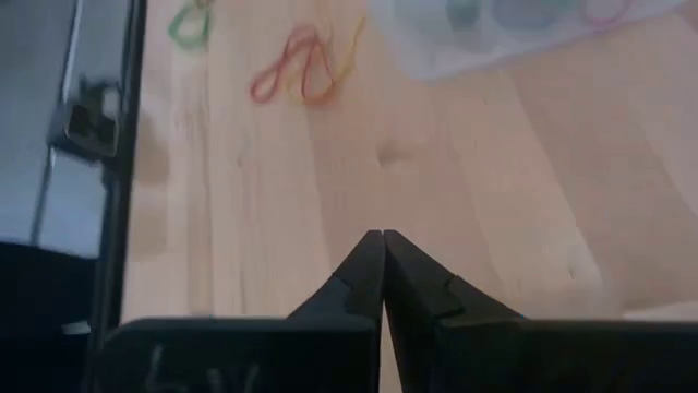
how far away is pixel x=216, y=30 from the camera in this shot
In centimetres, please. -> 35.8 cm.
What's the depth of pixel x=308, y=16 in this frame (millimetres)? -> 313 mm.
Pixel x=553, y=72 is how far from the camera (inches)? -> 8.5 in.
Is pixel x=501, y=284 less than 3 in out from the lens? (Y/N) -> N.
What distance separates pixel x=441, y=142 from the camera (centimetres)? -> 22.7 cm.
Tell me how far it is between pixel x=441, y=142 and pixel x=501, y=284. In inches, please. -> 3.7 in.
